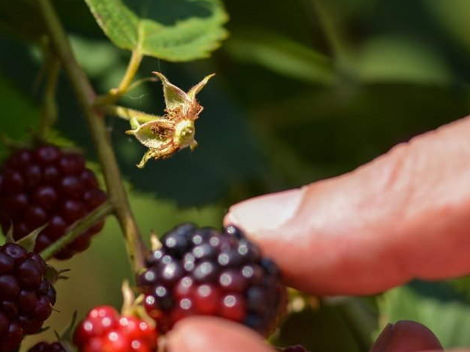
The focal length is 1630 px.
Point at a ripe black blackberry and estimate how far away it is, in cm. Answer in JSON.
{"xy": [212, 279], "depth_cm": 23.7}
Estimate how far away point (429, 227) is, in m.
0.245
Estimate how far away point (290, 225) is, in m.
0.253
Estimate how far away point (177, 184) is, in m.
0.341
